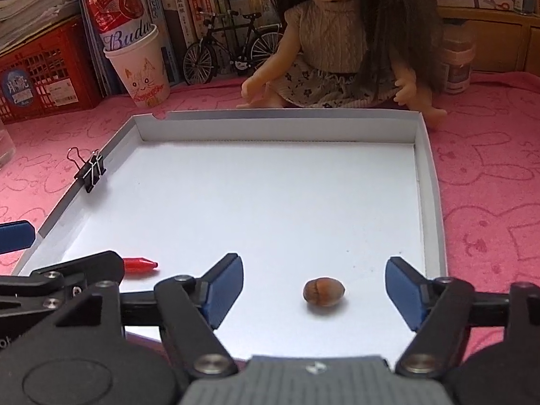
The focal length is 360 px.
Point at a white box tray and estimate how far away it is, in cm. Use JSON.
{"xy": [307, 193], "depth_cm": 28.7}
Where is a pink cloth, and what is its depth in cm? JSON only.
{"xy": [514, 221], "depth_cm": 24.7}
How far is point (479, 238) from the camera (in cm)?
23.9
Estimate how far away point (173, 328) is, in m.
0.067
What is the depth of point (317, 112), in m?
0.323
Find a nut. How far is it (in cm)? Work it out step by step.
Position in the image: (326, 290)
Endpoints: (304, 288), (343, 295)
Size in pixels = √((343 − 304)² + (295 − 288)²) = 40 px
Real size ≈ 2.4 cm
Depth = focal length × real size ÷ size in pixels = 360 × 2.4 ÷ 40 = 21.6 cm
